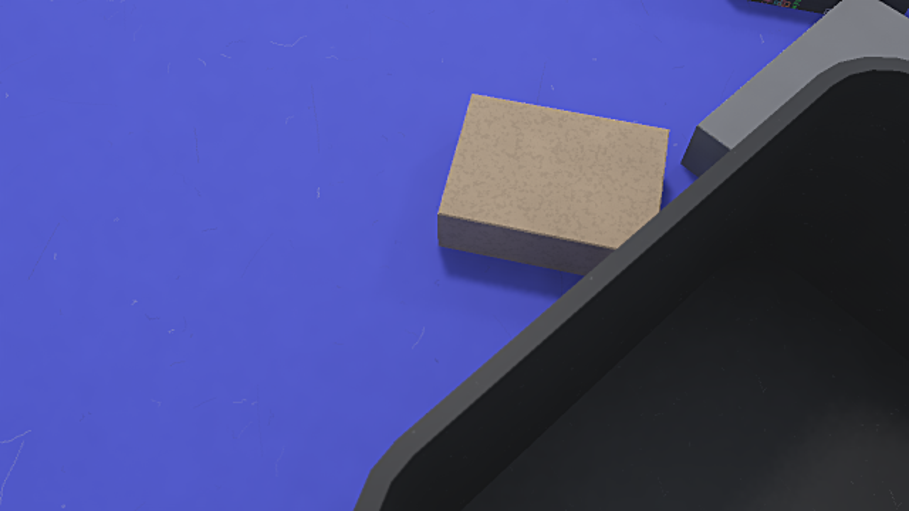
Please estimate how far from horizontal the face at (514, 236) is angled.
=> ~89 deg.
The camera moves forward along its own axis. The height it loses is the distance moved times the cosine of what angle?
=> ~30 deg.
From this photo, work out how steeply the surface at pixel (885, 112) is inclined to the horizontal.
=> ~90 deg.
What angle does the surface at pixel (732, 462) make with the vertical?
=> ~90 deg.
